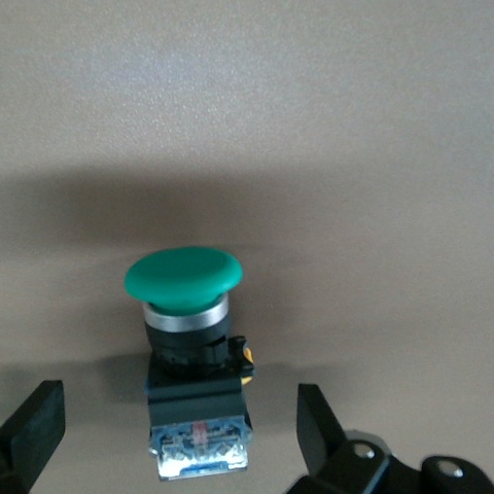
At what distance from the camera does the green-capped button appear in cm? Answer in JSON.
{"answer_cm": 12.9}

